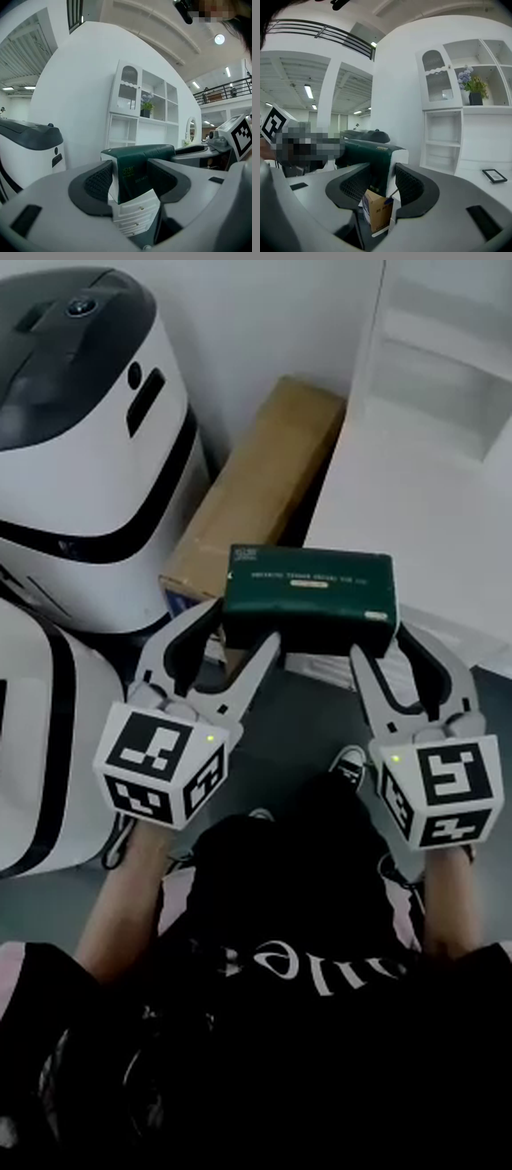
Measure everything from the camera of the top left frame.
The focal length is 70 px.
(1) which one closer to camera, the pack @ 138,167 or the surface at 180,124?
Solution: pack @ 138,167
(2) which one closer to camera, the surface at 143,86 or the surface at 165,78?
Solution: surface at 143,86
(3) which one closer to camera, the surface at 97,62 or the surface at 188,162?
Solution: surface at 188,162
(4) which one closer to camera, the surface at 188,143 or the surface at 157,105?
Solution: surface at 157,105
